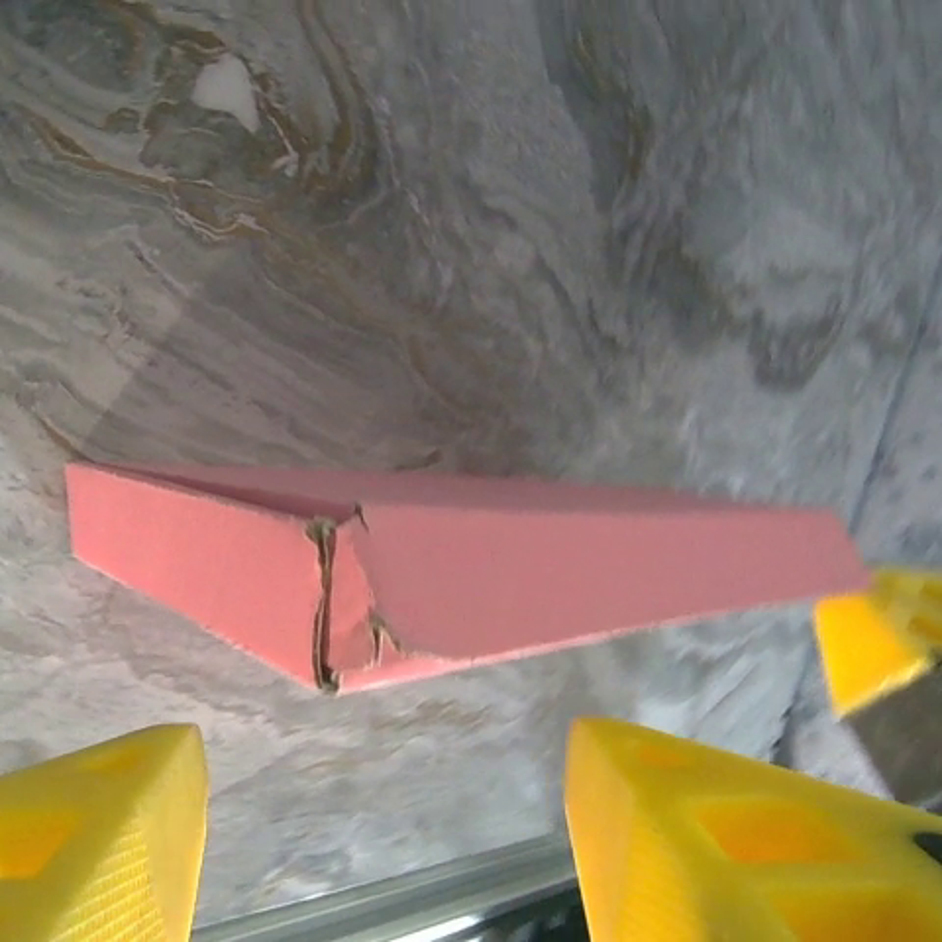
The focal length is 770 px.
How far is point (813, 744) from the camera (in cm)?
69.0
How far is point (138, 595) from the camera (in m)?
0.247
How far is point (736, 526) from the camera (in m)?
0.212
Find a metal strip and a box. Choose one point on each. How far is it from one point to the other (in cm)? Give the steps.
Metal strip: at (381, 909), depth ≈ 37.1 cm
Box: at (558, 570), depth ≈ 15.9 cm
Gap in the image plane ≈ 19.5 cm
Depth gap = 37.1 - 15.9 = 21.2 cm
Distance = √(gap in the image plane² + depth gap²) = √(19.5² + 21.2²) = 28.8 cm
